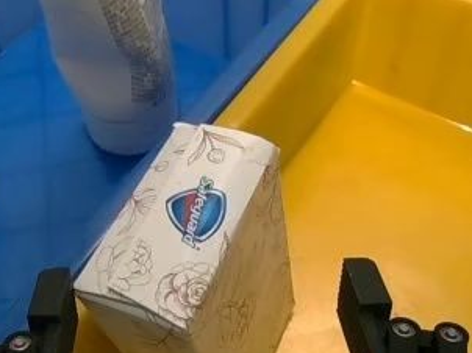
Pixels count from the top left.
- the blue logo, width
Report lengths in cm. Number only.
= 1.6
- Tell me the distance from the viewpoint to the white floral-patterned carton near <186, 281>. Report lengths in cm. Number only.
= 14.2
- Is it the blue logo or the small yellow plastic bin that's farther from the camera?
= small yellow plastic bin
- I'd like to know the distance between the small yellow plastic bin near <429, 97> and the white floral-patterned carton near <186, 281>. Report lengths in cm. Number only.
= 20.3
